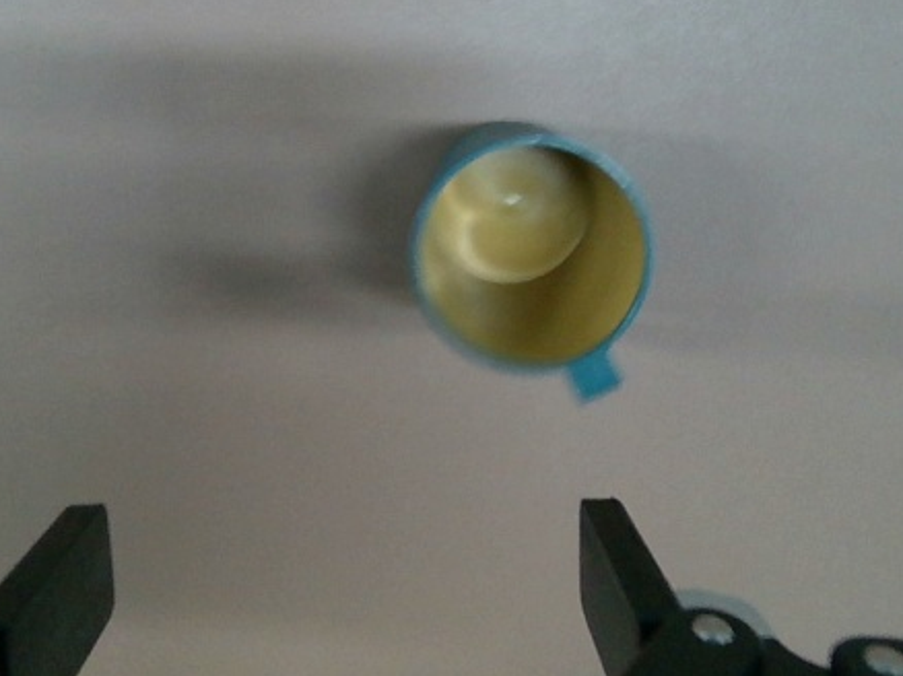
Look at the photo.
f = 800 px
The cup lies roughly 21.9 cm from the fingertips.
